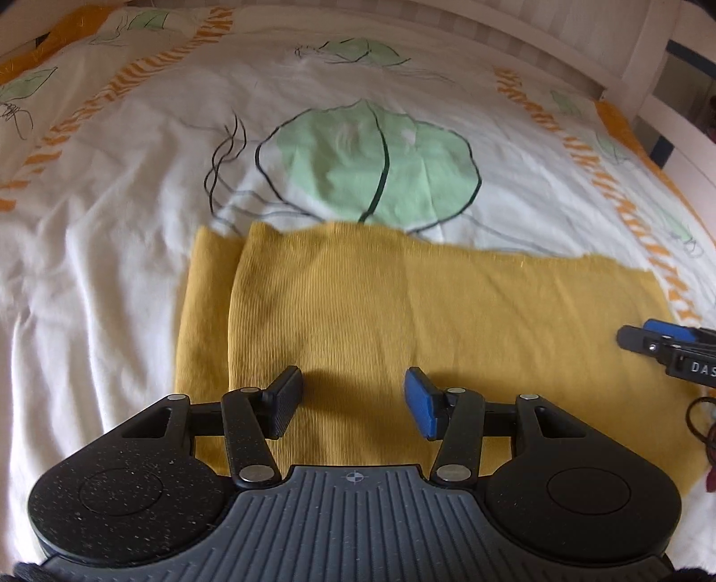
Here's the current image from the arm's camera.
- The spot at (154, 45) farther than the spot at (543, 175) by? Give it in inches. Reply in plain English.
- The front-to-back separation from the spot at (543, 175) back to the spot at (154, 45) is 4.9 in.
- nearer the camera? the spot at (292, 337) or the spot at (328, 225)
Reply in plain English.
- Of the spot at (292, 337) and the spot at (328, 225), the lower depth value goes to the spot at (292, 337).
- Checking: how far is the spot at (342, 256) from my camera right now? Give it in inches. Reply in plain English.
- The camera is separated from the spot at (342, 256) by 8.2 in.
- What's the depth to the spot at (383, 456)? Give it in inches. Reply in plain English.
- The z-distance from the camera to the spot at (383, 456) is 5.4 in.
- Let me know the depth of the spot at (243, 101). Give it in inches. Reply in plain English.
- From where the picture was taken, the spot at (243, 101) is about 14.0 in away.
- need distance the spot at (383, 456) to the spot at (328, 225)
Give it in inches. Reply in plain English.
- From the spot at (383, 456) to the spot at (328, 225) it is 6.1 in.
